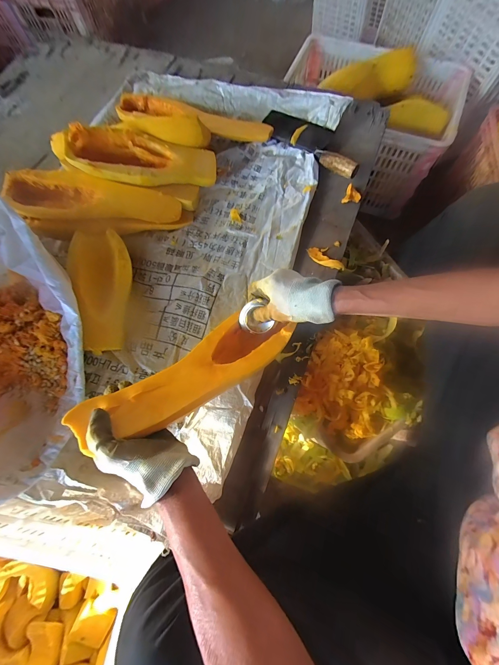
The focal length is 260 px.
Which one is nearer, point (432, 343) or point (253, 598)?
point (253, 598)

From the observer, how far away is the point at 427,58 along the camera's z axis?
0.712 m

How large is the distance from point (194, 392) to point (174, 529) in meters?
0.147

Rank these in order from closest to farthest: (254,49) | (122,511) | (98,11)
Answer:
(122,511), (98,11), (254,49)

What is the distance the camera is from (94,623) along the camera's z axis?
1.798 ft

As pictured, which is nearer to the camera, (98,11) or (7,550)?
(7,550)

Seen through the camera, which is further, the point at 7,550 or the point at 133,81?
the point at 133,81

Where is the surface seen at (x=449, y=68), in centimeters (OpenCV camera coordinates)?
(53.0, -70.0, 69.7)

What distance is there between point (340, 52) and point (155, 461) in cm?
110.7

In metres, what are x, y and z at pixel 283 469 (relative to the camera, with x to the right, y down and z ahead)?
(0.093, 0.374, 0.717)

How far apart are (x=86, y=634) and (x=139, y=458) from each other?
608 mm

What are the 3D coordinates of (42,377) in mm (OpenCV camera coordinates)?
(-340, 74, 432)

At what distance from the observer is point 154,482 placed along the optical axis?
0.281 m

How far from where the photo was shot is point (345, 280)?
0.579m

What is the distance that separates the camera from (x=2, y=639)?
0.553 metres

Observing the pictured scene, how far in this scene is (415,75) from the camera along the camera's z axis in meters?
0.717

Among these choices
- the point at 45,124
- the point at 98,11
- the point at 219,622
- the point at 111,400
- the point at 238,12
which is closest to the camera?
the point at 219,622

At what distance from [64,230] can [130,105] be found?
1.042ft

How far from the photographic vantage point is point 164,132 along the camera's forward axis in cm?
48.8

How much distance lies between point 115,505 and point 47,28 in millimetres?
1394

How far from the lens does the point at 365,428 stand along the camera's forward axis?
0.481m

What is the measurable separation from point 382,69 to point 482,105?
1.066ft

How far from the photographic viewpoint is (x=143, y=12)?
40.11 inches
